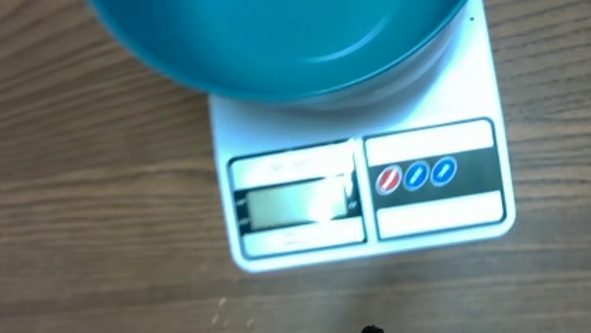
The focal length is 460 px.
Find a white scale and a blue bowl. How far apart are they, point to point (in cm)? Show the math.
White scale: pixel (371, 179), depth ≈ 24.0 cm
Blue bowl: pixel (271, 24), depth ≈ 23.0 cm
Gap in the image plane ≈ 9.3 cm
Depth gap = 24.0 - 23.0 = 1.0 cm
Straight-line distance = √(gap in the image plane² + depth gap²) = √(9.3² + 1.0²) = 9.4 cm
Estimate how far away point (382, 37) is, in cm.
22.4
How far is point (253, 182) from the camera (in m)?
0.24
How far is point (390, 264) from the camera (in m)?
0.26
